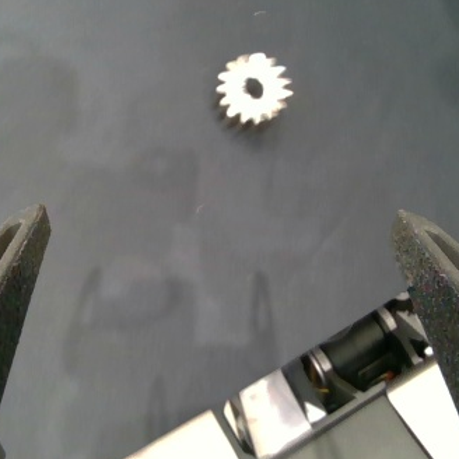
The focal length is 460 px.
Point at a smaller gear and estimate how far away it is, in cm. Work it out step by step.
Pixel: (252, 88)
Edge pixels: (250, 55), (258, 123)
Size in pixels = √((258 - 250)² + (123 - 55)²) = 68 px
True size ≈ 4.2 cm
Depth = focal length · true size / size in pixels = 460 · 4.2 / 68 = 28.4 cm
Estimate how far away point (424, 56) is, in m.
0.315
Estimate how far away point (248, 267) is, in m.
0.291
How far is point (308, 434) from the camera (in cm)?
29.0
